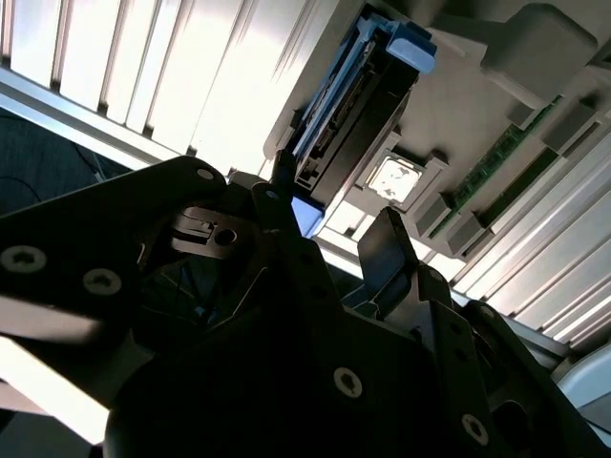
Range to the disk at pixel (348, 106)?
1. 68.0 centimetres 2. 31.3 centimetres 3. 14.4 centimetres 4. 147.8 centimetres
3

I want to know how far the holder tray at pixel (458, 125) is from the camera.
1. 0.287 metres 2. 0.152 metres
1

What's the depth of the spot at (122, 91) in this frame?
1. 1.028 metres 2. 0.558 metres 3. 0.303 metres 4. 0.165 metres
3

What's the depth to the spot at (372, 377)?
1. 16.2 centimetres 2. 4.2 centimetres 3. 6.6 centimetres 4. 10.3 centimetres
3

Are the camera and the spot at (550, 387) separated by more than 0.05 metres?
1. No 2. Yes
2

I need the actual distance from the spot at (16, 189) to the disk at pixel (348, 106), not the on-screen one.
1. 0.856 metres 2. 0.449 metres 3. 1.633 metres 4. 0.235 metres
3

